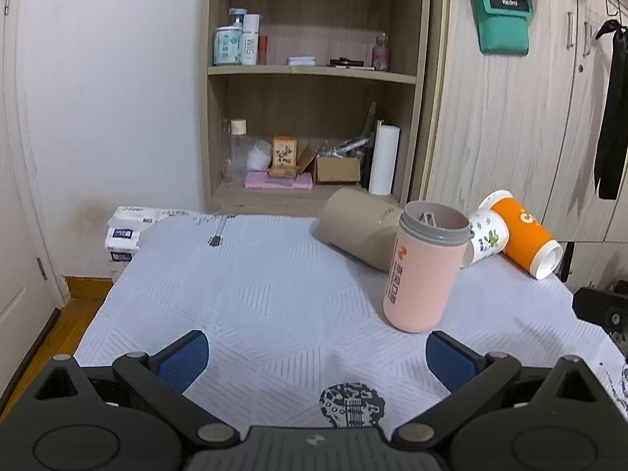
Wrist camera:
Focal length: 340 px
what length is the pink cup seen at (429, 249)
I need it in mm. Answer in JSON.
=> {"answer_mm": 120}
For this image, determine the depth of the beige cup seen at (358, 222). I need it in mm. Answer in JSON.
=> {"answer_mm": 380}
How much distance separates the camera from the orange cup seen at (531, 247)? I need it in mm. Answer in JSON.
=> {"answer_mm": 395}
